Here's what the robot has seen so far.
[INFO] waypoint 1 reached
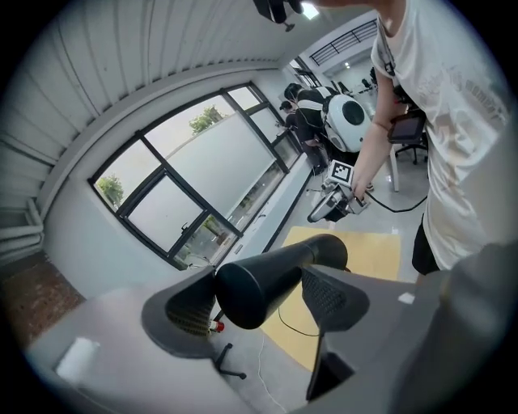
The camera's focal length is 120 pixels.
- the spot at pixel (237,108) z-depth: 6.1 ft
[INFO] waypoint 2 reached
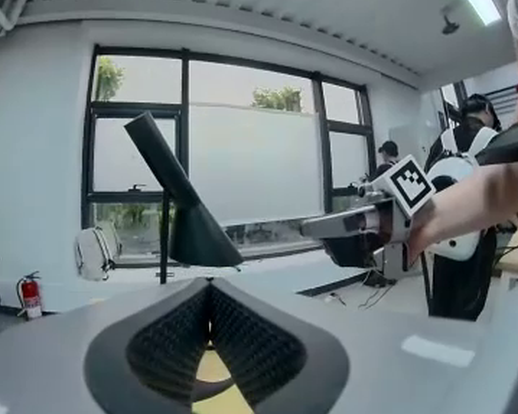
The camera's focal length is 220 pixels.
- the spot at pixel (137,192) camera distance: 5.7 ft
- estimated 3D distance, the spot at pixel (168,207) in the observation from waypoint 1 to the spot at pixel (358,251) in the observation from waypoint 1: 6.1 ft
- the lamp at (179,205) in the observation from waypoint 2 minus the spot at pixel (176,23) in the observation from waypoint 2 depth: -3.8 ft
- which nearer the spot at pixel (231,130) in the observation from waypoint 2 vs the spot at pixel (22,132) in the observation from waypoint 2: The spot at pixel (22,132) in the observation from waypoint 2
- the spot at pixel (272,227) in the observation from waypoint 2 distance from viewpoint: 7.8 ft
